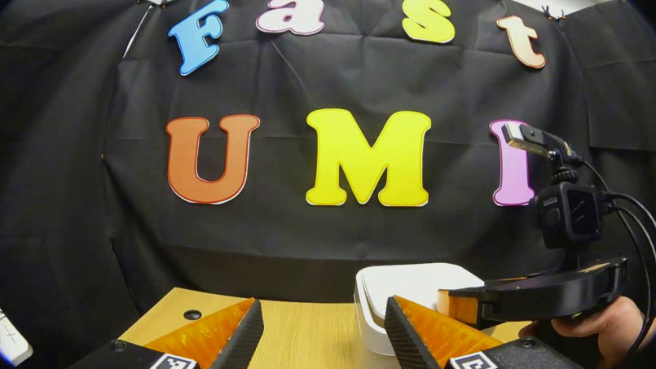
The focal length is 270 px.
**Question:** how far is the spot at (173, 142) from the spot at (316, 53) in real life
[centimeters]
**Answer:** 49.0

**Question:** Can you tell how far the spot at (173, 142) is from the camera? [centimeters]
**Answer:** 64.2

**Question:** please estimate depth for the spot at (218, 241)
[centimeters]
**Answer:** 67.2

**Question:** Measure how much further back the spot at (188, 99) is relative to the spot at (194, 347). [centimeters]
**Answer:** 55.7

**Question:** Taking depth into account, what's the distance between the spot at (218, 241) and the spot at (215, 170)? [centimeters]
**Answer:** 22.5

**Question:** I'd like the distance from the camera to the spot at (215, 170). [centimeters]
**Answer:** 65.6

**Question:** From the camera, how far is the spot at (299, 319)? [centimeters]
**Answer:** 61.7

